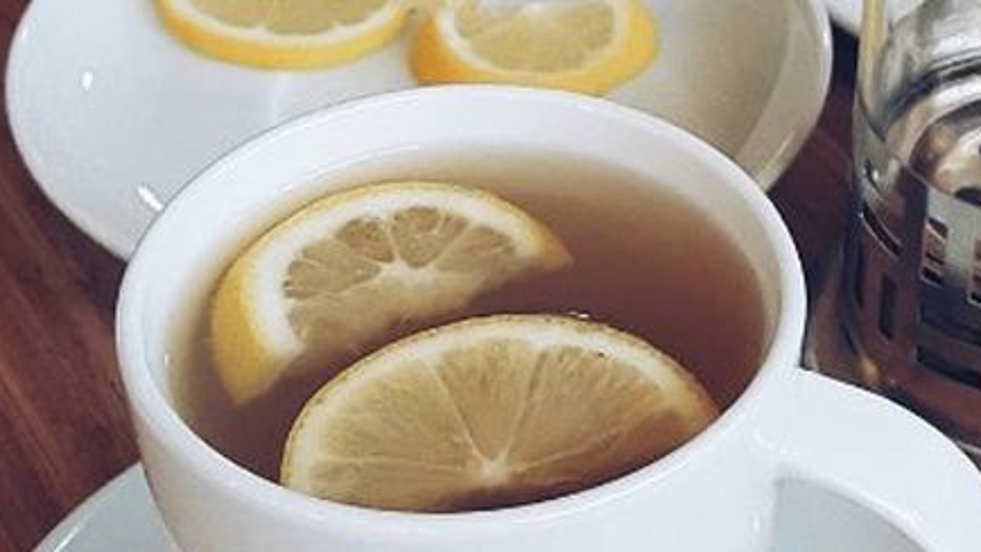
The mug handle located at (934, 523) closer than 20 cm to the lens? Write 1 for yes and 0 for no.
0

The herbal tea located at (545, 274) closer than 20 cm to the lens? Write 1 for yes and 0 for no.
0

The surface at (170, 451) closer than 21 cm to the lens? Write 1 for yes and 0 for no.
0

